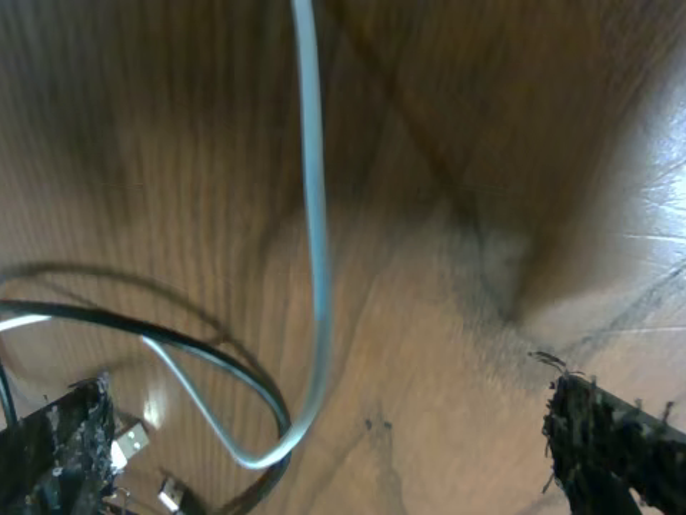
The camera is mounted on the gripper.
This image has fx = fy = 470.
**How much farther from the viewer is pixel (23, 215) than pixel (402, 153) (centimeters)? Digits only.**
4.4

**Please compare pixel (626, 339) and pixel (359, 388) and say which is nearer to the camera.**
pixel (626, 339)

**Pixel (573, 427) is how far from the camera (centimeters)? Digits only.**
7.9

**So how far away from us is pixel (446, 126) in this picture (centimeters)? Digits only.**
9.0

